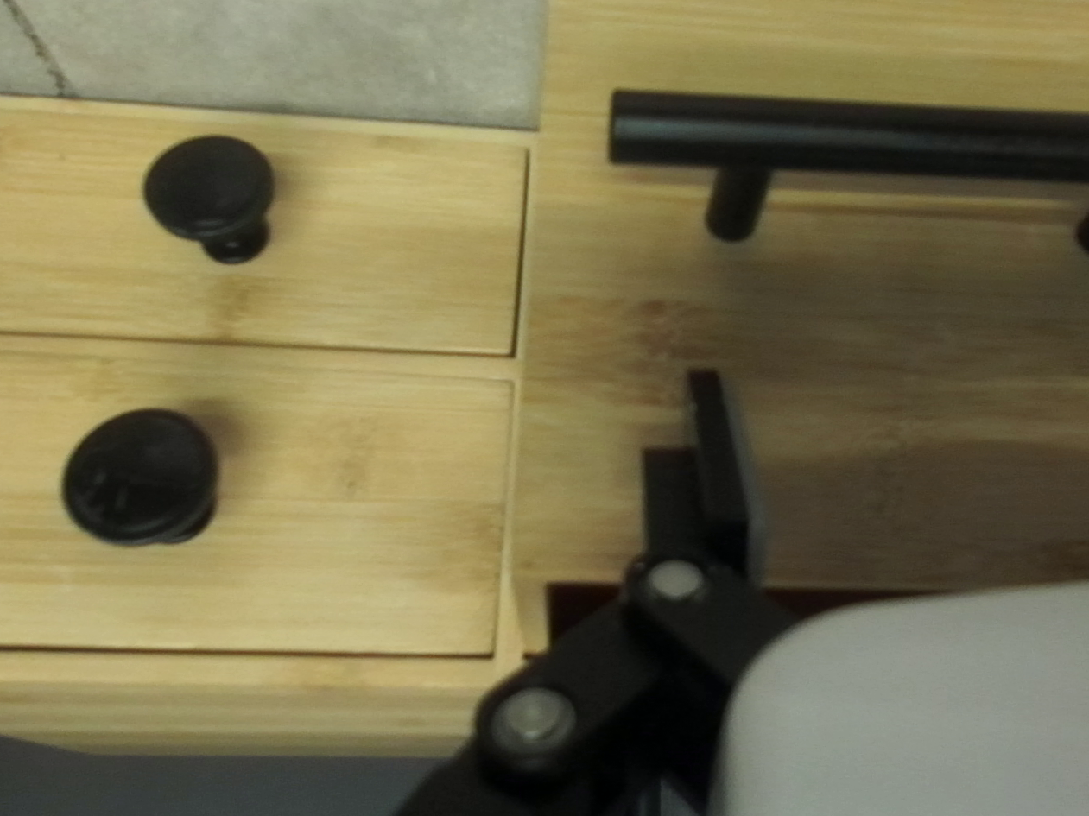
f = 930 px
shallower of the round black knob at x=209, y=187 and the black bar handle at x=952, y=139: The black bar handle.
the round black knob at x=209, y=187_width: 1.2 inches.
